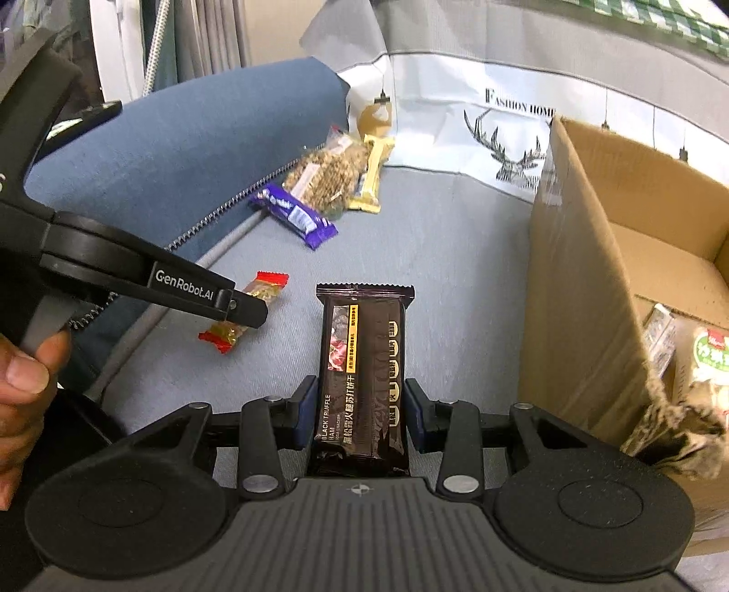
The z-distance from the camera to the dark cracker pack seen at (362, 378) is 13.7 cm.
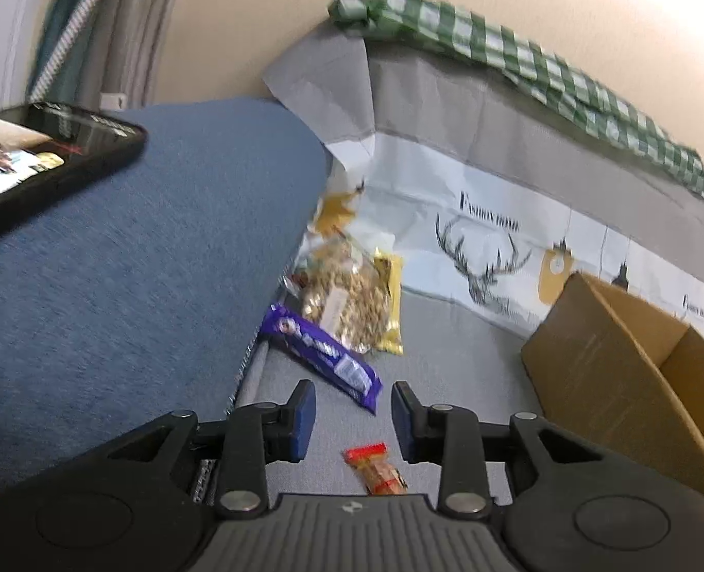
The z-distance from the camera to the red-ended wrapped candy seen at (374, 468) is 23.2 cm.
